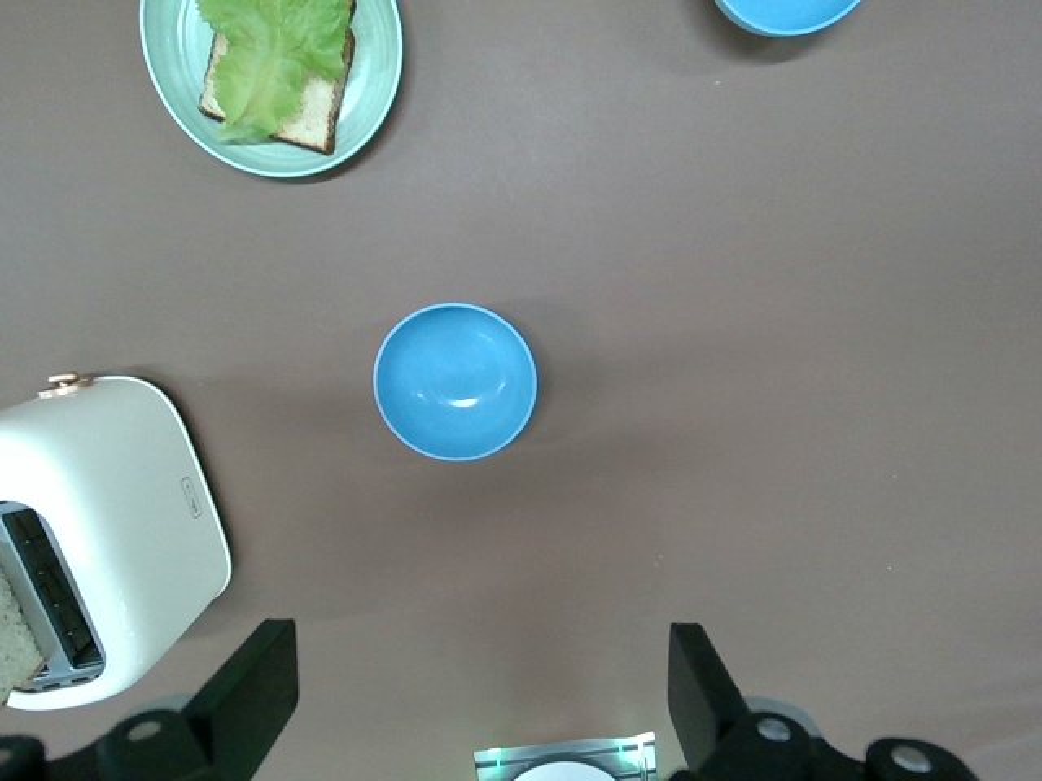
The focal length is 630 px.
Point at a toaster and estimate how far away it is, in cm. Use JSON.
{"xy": [114, 545], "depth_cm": 45.6}
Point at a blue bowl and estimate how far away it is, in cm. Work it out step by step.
Position in the image: (453, 375)
Edge pixels: (373, 381), (536, 381)
Apparent size = 536 − 373 = 163 px
True size ≈ 13.6 cm
Depth = focal length × true size ÷ apparent size = 630 × 13.6 ÷ 163 = 52.6 cm
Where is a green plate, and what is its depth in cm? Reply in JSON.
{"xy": [175, 33], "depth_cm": 48.9}
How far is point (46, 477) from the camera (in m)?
0.424
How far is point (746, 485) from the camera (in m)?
0.600
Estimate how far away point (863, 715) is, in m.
0.667
